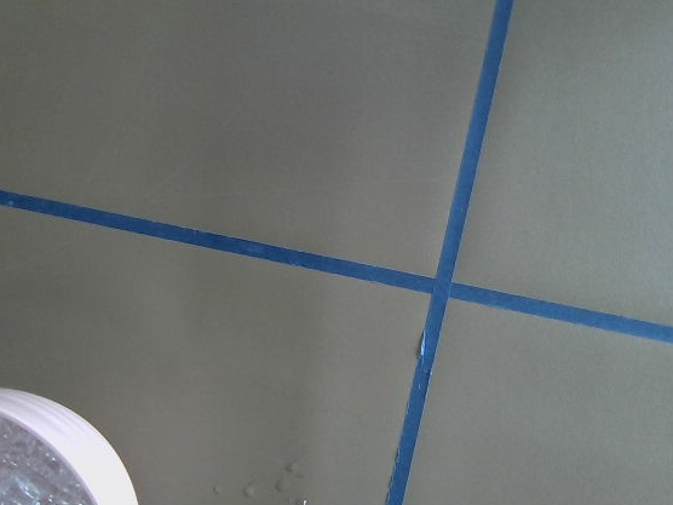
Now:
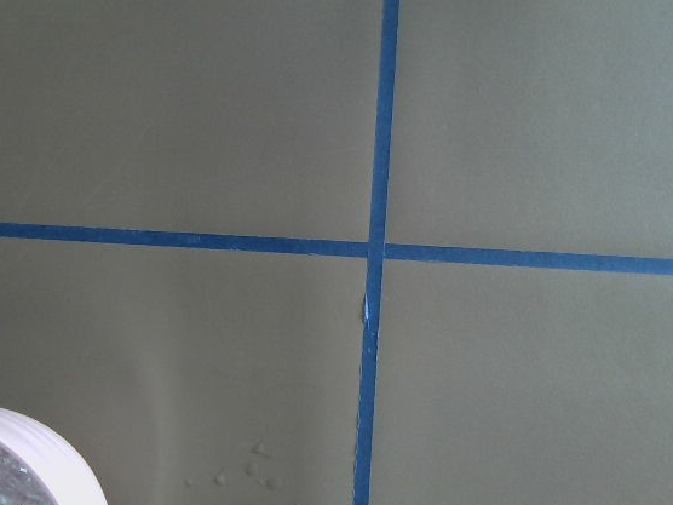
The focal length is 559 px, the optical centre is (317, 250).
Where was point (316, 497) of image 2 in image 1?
out of view
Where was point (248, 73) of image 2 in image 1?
[336, 85]
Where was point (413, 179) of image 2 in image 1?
[491, 221]
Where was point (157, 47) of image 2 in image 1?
[245, 43]
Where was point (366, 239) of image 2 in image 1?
[433, 274]
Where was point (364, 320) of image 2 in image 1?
[419, 356]
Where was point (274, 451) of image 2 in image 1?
[308, 472]
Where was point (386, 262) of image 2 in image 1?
[450, 301]
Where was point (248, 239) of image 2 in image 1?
[312, 256]
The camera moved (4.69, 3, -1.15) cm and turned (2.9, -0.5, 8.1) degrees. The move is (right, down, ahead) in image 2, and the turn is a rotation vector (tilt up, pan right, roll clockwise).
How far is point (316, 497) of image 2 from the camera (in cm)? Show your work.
Match in image 1: out of view, so can't triangulate
Depth ≈ 36.5 cm
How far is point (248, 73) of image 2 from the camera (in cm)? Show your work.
Match in image 1: (336, 85)
Lens distortion: small
Corrected for the turn = (336, 85) rotated by (-2.9, 0.5, -8.1) degrees = (319, 114)
Disparity in x = 319 − 248 = 71 px
Pixels from centre = 319 − 317 = 2 px
Depth = (focal length × move right − pixels from centre × move ahead) ÷ disparity = (559 × 4.69 − 2 × (-1.15)) ÷ 71 = (2621.71 − (-2.3)) ÷ 71 = 2624.01 ÷ 71 = 37.0 cm
